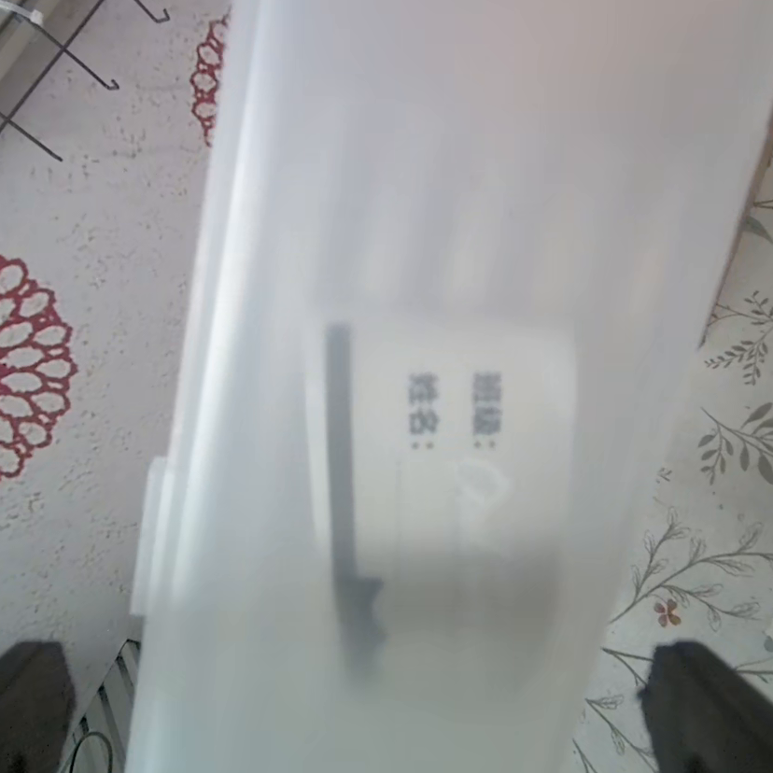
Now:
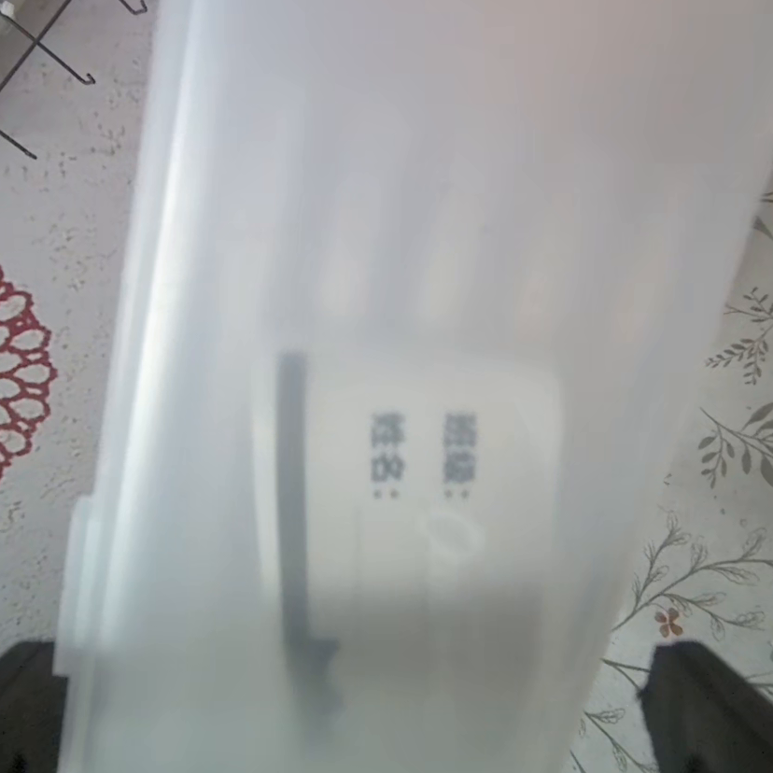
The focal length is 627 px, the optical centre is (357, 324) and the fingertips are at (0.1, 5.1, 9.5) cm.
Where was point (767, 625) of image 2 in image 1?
[762, 616]
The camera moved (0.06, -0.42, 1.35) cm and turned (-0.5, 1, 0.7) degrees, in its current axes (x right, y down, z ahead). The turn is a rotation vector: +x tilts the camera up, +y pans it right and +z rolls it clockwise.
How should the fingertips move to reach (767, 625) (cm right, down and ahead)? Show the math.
In image 1: (762, 616)
Lens distortion: small
With the camera's turn undone = (762, 616) rotated by (0.5, -1, -0.7) degrees = (749, 601)
Parallax in y = 601 - 625 = -24 px
Pixels from centre = 601 - 324 = 277 px
Depth = (focal length * move down - pixels from centre * move ahead) / parallax = (627 * (-0.42) - 277 * 1.35) / (-24) = (-263.34 - 373.95) / (-24) = -637.29 / (-24) = 26.6 cm
Right of the camera: about 17.5 cm
Down from the camera: about 11.9 cm
From the fingertips = (right, down, depth) - fingertips = (17.5, 11.9, 26.6) - (0.1, 5.1, 9.5) = (17.4, 6.8, 17.1) cm
Between the fingers? no
